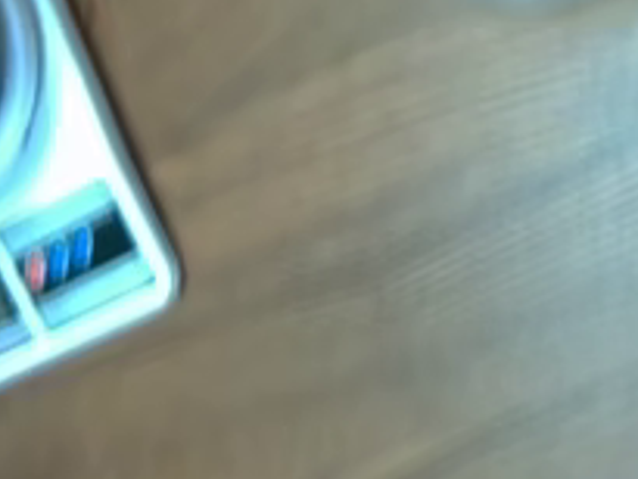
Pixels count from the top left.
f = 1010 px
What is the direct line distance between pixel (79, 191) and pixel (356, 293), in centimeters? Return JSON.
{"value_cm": 13.4}
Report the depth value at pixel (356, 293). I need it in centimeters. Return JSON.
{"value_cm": 44.2}
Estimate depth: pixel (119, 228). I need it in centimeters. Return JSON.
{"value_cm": 46.7}
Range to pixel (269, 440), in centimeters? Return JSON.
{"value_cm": 46.8}
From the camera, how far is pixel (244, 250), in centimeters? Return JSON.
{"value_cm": 46.3}
